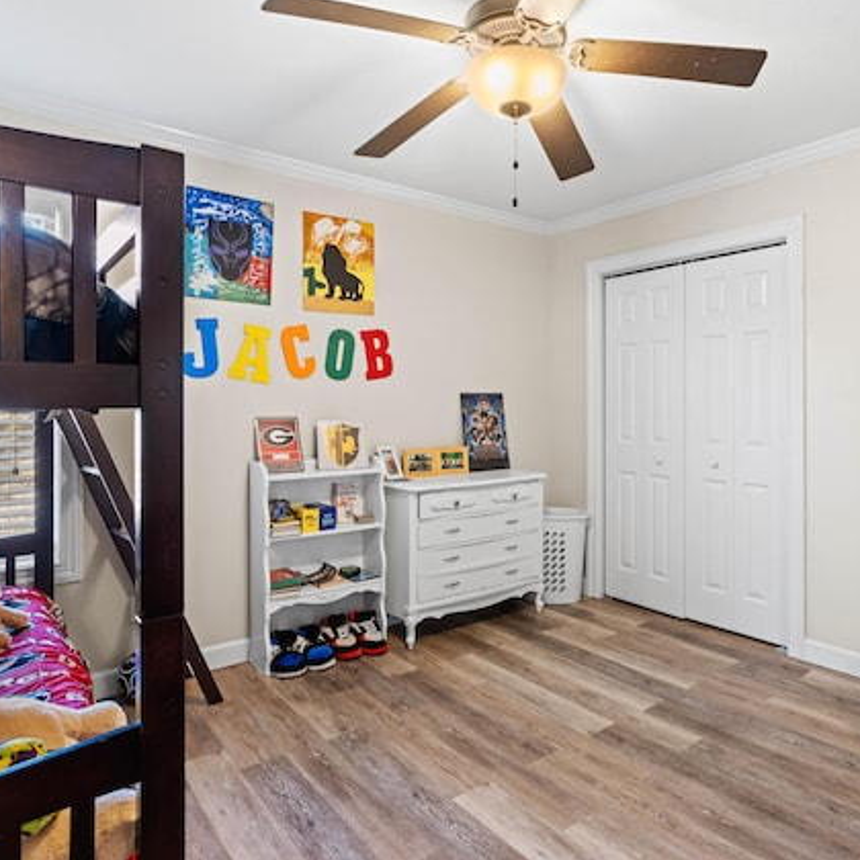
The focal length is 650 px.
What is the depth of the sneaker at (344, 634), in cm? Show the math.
Edges: (330, 615), (351, 660)
Real size across the view: about 24.0 cm
Apparent size = sqrt((351 - 330)^2 + (660 - 615)^2) = 50 px
Distance from the camera = focal length * real size / apparent size = 650 * 24.0 / 50 = 312.0 cm
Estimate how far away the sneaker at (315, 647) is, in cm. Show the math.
Edges: (313, 624), (323, 670)
Real size across the view: about 22.3 cm
Apparent size = sqrt((323 - 313)^2 + (670 - 624)^2) = 47 px
Distance from the camera = focal length * real size / apparent size = 650 * 22.3 / 47 = 308.4 cm
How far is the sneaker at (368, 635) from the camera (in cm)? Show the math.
Edges: (361, 611), (378, 655)
Real size across the view: about 23.7 cm
Apparent size = sqrt((378 - 361)^2 + (655 - 611)^2) = 47 px
Distance from the camera = focal length * real size / apparent size = 650 * 23.7 / 47 = 327.8 cm
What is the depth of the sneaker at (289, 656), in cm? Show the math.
Edges: (287, 629), (287, 677)
Real size across the view: about 22.1 cm
Apparent size = 677 - 629 = 48 px
Distance from the camera = focal length * real size / apparent size = 650 * 22.1 / 48 = 299.3 cm
